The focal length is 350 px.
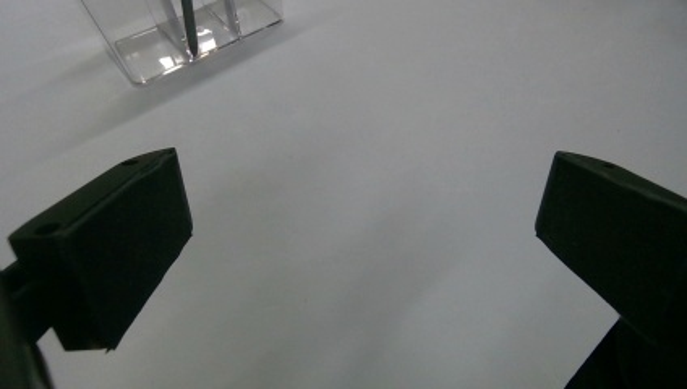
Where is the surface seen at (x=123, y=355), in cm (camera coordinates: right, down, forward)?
(-9.8, 7.2, 15.5)

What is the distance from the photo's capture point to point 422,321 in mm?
166

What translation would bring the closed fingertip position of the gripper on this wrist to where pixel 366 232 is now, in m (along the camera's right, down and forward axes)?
(0.008, 0.025, 0.082)

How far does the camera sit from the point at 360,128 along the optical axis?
0.228 metres

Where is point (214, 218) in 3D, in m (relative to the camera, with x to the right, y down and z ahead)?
(-0.070, 0.013, 0.191)

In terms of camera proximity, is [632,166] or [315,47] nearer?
[632,166]

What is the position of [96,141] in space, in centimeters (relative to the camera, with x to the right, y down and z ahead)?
(-15.3, -3.3, 21.6)

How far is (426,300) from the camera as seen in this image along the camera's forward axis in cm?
17.2

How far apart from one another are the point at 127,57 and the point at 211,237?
0.137m

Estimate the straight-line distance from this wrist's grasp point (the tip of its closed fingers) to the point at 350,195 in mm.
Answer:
94

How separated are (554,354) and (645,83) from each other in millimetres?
225

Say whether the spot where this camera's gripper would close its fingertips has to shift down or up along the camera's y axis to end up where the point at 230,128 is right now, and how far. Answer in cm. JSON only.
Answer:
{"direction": "up", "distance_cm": 3.8}

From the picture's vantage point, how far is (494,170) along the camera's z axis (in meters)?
0.213

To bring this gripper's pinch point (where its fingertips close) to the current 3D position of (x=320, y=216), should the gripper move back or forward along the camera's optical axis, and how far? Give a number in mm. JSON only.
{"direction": "forward", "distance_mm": 86}

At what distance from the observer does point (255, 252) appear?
0.182 meters

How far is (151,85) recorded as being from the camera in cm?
24.3

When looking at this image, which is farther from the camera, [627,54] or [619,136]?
[627,54]

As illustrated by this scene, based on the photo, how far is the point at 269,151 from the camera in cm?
21.6

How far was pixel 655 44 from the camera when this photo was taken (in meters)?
0.285

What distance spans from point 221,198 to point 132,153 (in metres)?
0.067

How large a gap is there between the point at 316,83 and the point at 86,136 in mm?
151

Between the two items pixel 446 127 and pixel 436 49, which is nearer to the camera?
pixel 446 127

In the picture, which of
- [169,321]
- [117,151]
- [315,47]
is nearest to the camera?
[169,321]

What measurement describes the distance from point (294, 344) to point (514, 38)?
282 mm

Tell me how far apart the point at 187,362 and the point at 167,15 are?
0.665ft

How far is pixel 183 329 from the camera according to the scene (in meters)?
0.161

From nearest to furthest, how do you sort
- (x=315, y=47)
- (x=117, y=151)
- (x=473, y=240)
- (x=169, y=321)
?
(x=169, y=321), (x=473, y=240), (x=117, y=151), (x=315, y=47)
